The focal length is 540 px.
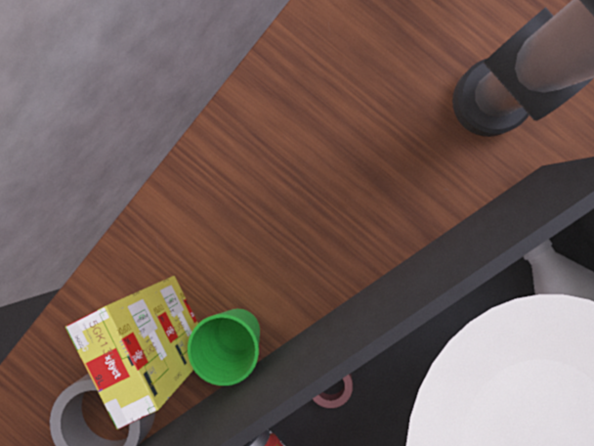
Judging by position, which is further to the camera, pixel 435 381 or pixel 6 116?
pixel 6 116

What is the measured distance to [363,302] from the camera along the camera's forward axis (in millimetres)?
530

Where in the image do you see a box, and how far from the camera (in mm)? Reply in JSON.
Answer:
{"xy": [137, 349], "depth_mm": 452}

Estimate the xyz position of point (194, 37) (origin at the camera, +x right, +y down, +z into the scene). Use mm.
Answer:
(-164, -298, 880)

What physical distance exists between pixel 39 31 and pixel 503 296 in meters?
0.561

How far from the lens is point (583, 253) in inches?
22.77

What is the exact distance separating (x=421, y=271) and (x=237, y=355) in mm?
231

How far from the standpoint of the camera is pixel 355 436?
606 mm

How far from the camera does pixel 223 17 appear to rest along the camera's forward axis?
36.08 inches

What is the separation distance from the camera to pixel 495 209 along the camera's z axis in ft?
1.725

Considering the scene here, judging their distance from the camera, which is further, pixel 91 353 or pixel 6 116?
pixel 6 116

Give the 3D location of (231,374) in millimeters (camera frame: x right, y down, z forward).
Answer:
(-67, 153, 552)

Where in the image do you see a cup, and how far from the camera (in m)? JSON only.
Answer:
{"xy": [225, 346], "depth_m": 0.610}

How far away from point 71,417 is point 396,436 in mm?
362

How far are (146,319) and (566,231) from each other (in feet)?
1.444

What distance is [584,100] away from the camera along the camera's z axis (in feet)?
1.887

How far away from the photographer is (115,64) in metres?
0.733

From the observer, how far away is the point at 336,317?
0.552 m

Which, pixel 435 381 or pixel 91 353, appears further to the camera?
pixel 91 353
